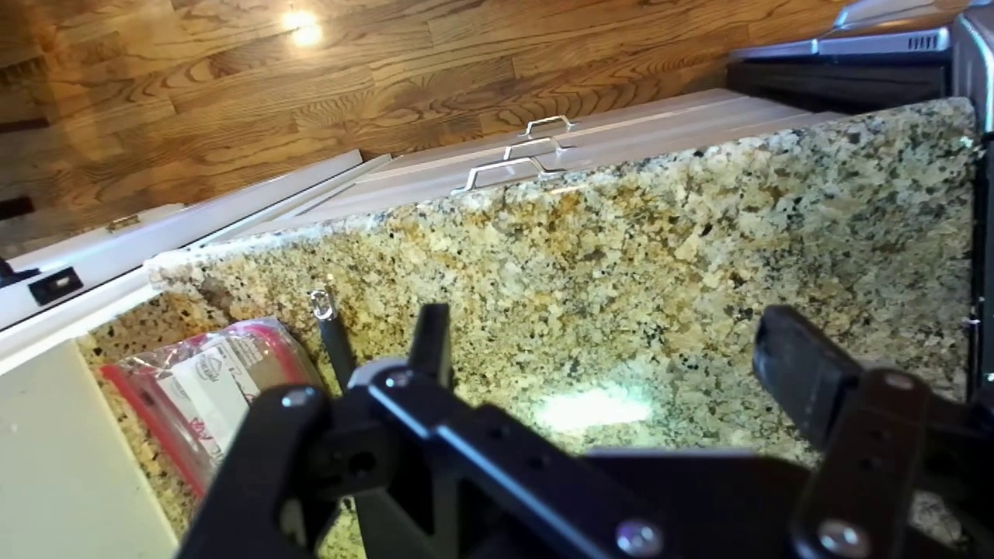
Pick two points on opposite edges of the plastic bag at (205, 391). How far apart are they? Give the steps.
Real size ≈ 15.9 cm
Edges: (151, 432), (287, 330)
Size in the image = sqrt((287 - 151)^2 + (432 - 330)^2) = 170 px
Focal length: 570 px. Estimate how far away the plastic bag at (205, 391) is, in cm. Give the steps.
Distance from the camera = focal length * real size / size in the image = 570 * 15.9 / 170 = 53.3 cm
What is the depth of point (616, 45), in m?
1.325
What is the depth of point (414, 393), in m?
0.112
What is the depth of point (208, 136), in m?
1.580
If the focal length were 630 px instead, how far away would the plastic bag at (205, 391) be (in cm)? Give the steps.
Distance from the camera = focal length * real size / size in the image = 630 * 15.9 / 170 = 58.9 cm
